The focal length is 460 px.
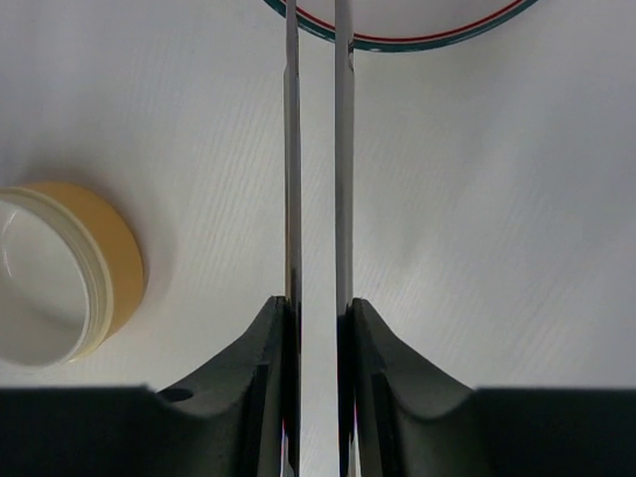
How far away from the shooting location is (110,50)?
27.4 centimetres

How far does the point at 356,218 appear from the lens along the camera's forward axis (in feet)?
0.88

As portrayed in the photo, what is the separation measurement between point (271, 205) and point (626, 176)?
0.19 metres

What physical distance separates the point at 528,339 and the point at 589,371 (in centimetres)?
4.1

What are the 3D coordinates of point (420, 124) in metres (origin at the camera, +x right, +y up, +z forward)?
(0.056, 0.062, 0.247)

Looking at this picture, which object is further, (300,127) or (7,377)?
(7,377)

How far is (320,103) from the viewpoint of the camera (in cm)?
25.5

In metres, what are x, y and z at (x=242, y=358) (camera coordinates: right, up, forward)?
(-0.015, -0.024, 0.092)

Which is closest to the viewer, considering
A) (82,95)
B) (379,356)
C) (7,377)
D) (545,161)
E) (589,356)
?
(379,356)

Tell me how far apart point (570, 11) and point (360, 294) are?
0.18 m

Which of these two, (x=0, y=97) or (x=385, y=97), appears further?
(x=0, y=97)

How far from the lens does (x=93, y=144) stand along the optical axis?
29.4 cm

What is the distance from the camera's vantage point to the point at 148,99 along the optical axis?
0.910 ft

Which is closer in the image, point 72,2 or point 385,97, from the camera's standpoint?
point 385,97

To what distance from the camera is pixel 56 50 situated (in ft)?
0.92

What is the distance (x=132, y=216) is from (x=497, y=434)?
0.30 m

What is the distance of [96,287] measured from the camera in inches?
10.47

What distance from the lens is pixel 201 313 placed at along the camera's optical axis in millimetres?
311

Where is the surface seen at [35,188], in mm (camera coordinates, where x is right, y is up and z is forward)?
(-170, 30, 275)

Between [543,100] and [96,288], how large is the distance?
266mm

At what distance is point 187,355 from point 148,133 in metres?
0.15

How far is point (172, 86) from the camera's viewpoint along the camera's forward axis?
0.893 ft

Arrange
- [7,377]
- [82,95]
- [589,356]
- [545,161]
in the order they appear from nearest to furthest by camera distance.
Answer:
[545,161], [589,356], [82,95], [7,377]
